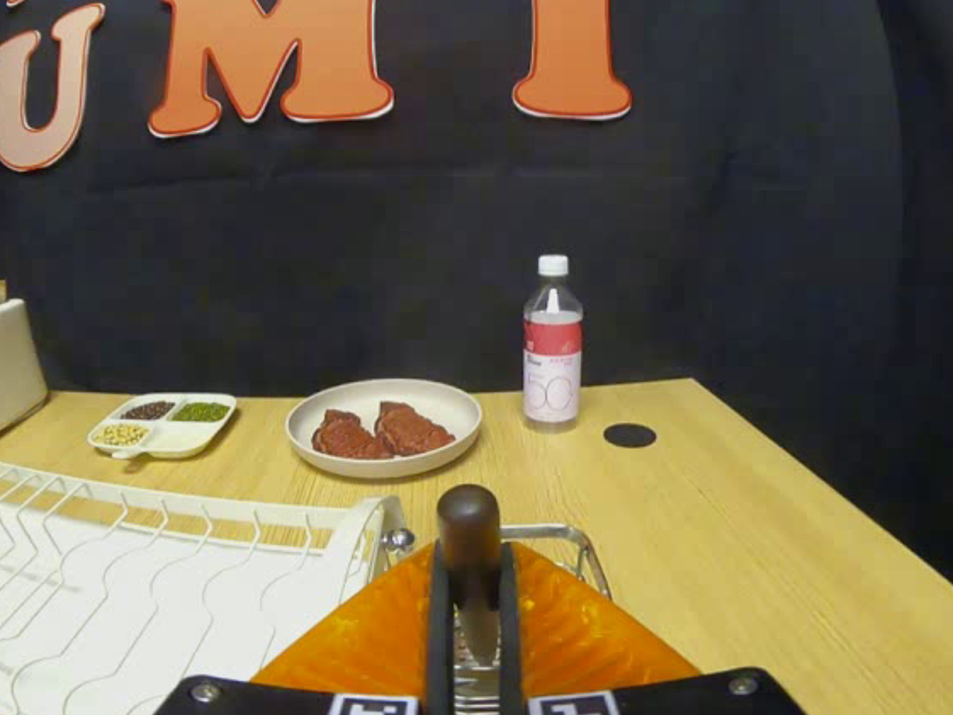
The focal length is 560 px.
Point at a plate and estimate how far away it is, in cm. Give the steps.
Position in the image: (442, 403)
Endpoints: (288, 438), (481, 419)
Apparent size = √((481 − 288)² + (438 − 419)²) = 194 px
Physical size ≈ 18.5 cm
Depth = focal length × physical size ÷ apparent size = 560 × 18.5 ÷ 194 = 53.4 cm
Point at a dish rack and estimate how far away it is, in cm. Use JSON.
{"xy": [41, 590], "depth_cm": 23.7}
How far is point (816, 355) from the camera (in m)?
0.68
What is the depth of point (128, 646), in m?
0.21
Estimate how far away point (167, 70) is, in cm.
58.9
